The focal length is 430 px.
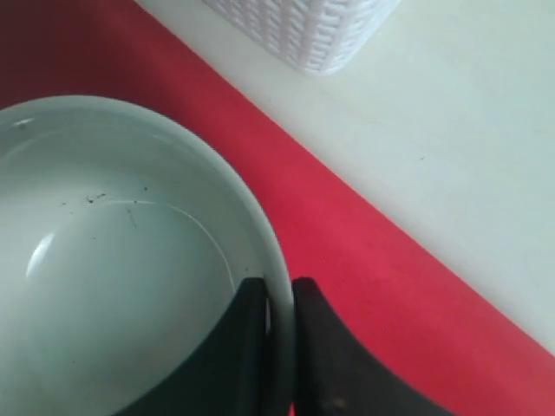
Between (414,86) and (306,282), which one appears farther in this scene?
(414,86)

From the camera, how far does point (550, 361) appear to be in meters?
0.164

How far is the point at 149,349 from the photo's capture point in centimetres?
14.6

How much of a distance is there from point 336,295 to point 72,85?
0.132 metres

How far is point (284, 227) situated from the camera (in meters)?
0.167

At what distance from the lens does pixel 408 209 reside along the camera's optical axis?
0.563 feet

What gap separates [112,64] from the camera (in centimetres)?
17.1

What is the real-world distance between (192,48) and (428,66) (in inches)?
3.81

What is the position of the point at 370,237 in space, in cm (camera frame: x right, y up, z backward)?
(3.7, -1.9, -16.6)

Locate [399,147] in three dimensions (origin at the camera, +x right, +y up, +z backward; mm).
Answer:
(50, 17, -173)

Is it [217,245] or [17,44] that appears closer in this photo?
[217,245]

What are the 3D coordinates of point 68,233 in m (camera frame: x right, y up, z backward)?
(-0.071, -0.015, -0.147)

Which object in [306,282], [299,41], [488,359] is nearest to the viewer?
[306,282]

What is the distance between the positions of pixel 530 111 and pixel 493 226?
4.9 centimetres

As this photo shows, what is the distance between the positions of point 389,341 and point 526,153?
92 mm

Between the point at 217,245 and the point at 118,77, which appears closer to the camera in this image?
the point at 217,245

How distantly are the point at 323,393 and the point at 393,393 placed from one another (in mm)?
11

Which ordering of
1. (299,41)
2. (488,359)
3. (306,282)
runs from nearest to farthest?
(306,282) < (299,41) < (488,359)

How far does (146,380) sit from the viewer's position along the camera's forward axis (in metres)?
0.144

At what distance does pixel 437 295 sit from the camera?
0.165 m

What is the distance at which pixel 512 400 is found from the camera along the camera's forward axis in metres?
0.163

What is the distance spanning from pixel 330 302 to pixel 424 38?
0.113 m

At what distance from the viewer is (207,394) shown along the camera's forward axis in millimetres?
65
